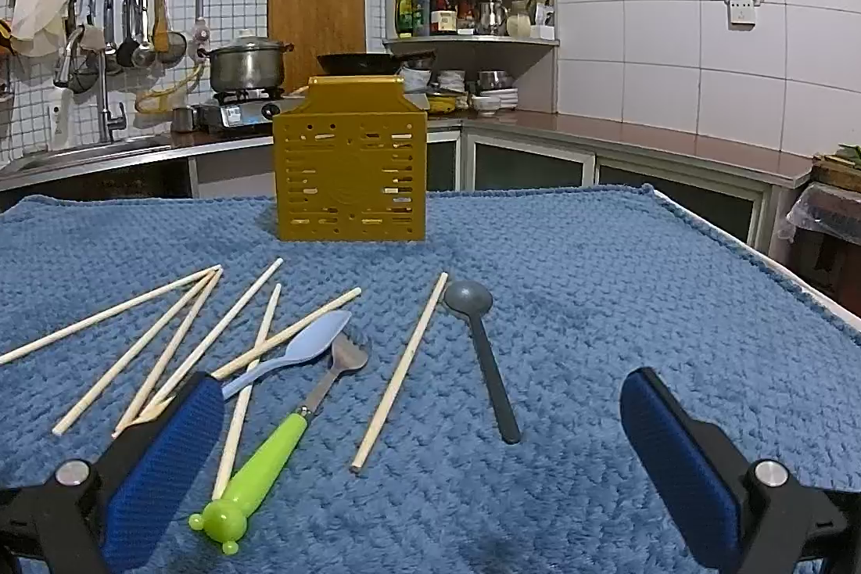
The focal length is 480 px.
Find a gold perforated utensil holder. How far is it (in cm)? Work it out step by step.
Pixel: (349, 152)
Edge pixels: (274, 158), (425, 158)
Size in pixels = 425 − 274 = 151 px
True size ≈ 14.9 cm
Depth = focal length × true size ÷ size in pixels = 480 × 14.9 ÷ 151 = 47.4 cm
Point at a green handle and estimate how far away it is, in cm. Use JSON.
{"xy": [224, 519], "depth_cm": 15.2}
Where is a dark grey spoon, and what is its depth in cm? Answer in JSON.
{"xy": [467, 301], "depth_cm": 34.4}
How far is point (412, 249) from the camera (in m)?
0.47
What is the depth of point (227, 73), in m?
1.33
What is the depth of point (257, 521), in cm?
16.6
